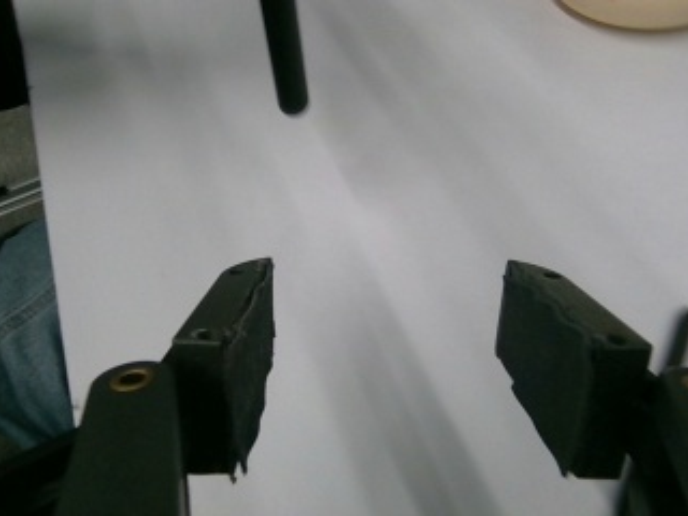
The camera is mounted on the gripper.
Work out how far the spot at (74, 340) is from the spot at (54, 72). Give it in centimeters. About 18.9 cm, straight-line.
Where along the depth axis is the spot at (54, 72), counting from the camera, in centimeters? Roughly 28.4 cm.
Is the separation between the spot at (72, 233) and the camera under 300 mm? Yes
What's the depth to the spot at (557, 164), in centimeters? Estimated at 19.6 cm.
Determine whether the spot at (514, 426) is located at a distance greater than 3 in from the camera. Yes
